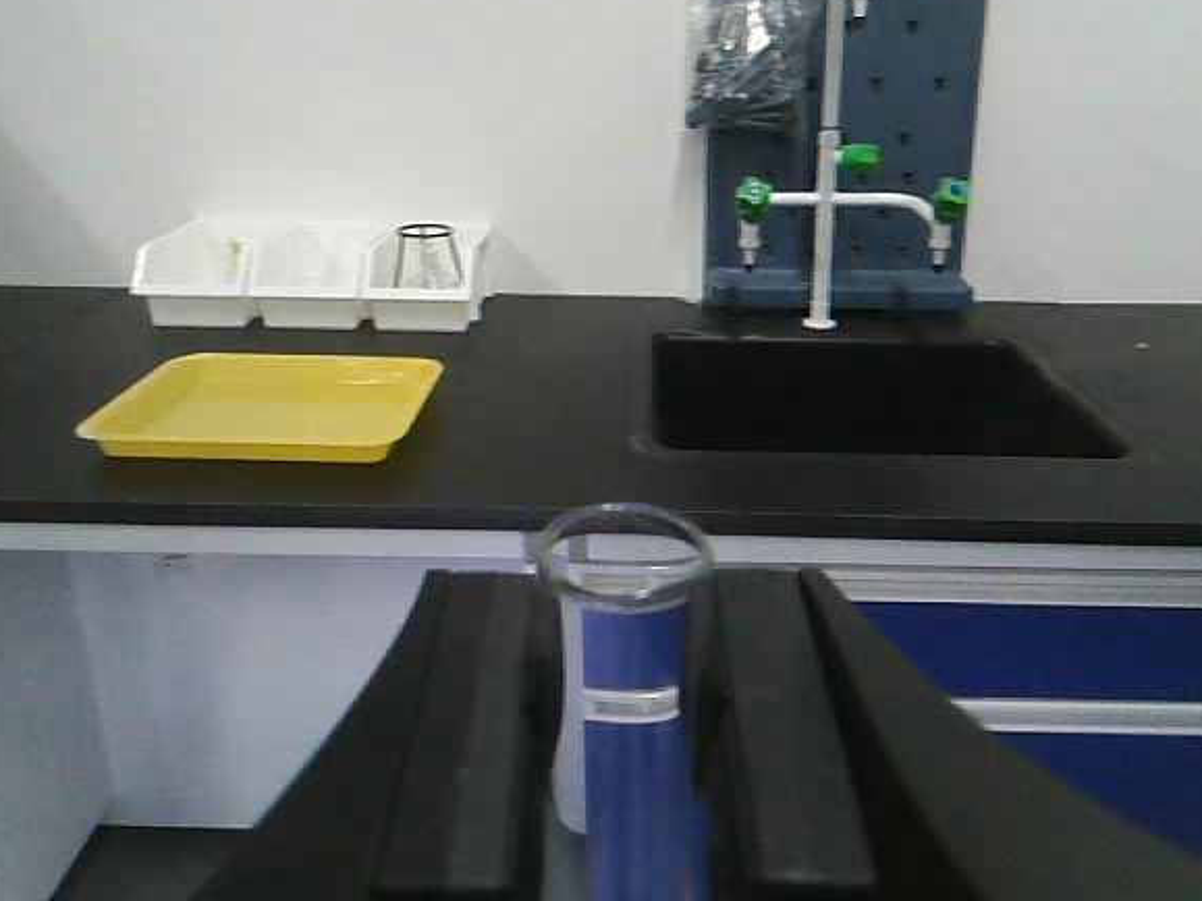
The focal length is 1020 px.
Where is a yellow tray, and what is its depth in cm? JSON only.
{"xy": [275, 407], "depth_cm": 117.5}
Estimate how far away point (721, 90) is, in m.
1.448
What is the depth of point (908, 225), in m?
1.568
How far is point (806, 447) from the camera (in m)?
1.485
